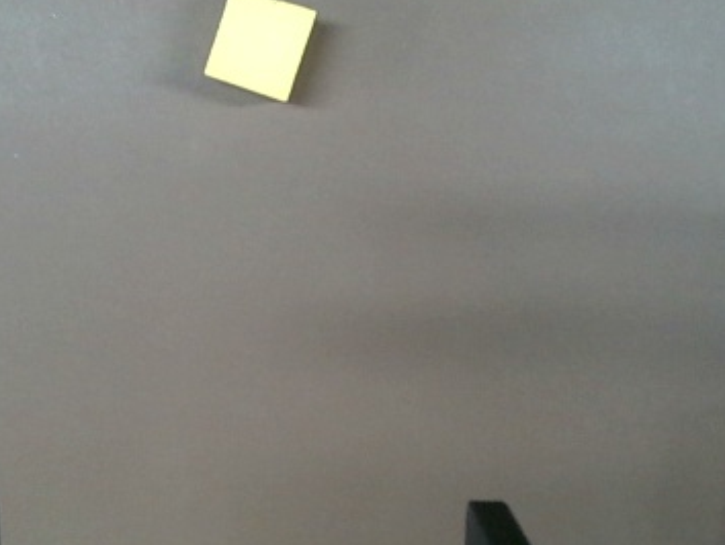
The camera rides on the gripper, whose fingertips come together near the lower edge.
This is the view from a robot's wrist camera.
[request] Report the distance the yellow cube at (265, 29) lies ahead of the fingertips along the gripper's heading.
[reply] about 382 millimeters
